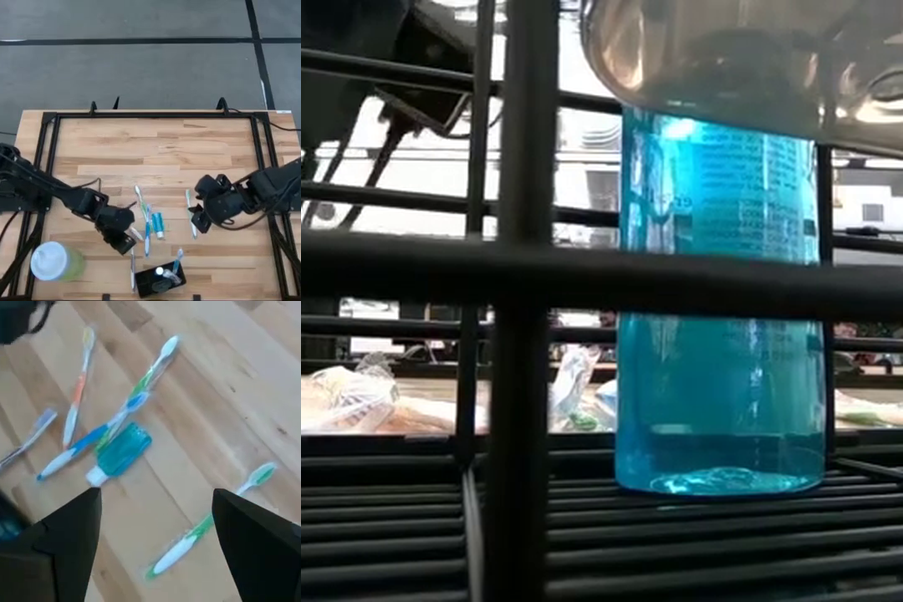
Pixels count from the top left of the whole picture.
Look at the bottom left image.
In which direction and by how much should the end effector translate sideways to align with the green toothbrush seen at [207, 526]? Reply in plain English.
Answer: The lateral move that lines the hand up with the green toothbrush seen at [207, 526] is 2.9 inches to the right.
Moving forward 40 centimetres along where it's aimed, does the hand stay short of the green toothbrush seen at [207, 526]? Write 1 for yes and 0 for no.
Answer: 0
